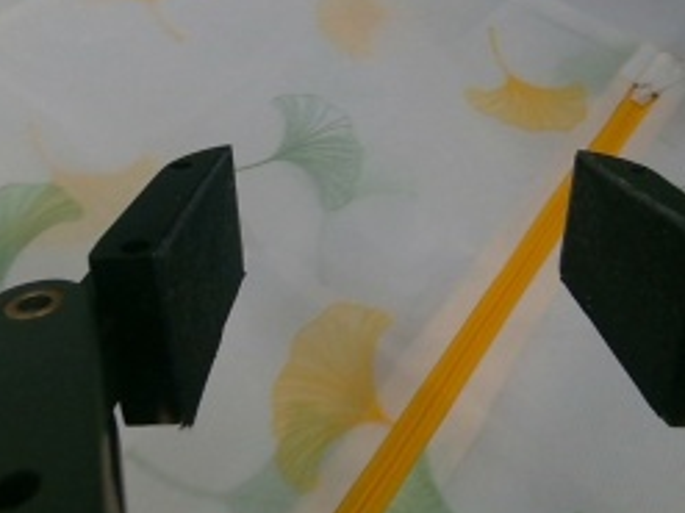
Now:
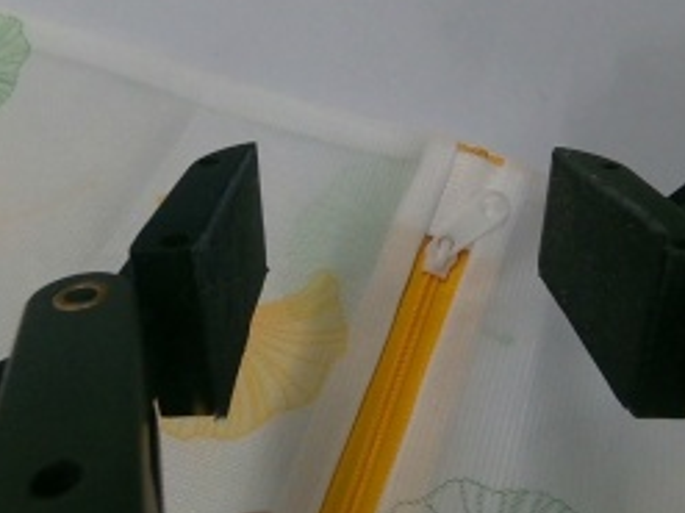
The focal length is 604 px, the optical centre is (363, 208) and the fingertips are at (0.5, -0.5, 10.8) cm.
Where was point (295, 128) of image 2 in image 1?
[562, 22]
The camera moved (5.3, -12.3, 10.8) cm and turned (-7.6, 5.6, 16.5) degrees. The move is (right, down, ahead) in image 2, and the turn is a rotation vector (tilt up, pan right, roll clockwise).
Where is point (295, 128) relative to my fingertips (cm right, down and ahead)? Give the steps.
Same point in image 1: (562, 22)
Lens distortion: small
Without the rotation = (562, 22) rotated by (7.6, -5.6, -16.5) degrees = (434, -107)
Disparity in y = -107 - 128 = -235 px
Pixels from centre = -107 - 208 = -315 px
Depth = (focal length · move down - pixels from centre · move ahead) / disparity = (604 · (-12.3) - (-315) · 10.8) / (-235) = (-7429.2 - (-3402)) / (-235) = -4027.2 / (-235) = 17.1 cm
Right of the camera = (x - centre x) · depth / focal length = (295 - 363) · 17.1 / 604 = -1.9 cm
Down from the camera = (y - centre y) · depth / focal length = (128 - 208) · 17.1 / 604 = -2.3 cm
Offset = (right, down, depth) - fingertips = (-1.9, -2.3, 17.1) - (0.5, -0.5, 10.8) = (-2.4, -1.8, 6.3) cm
Would the fingertips close on that exact spot? no
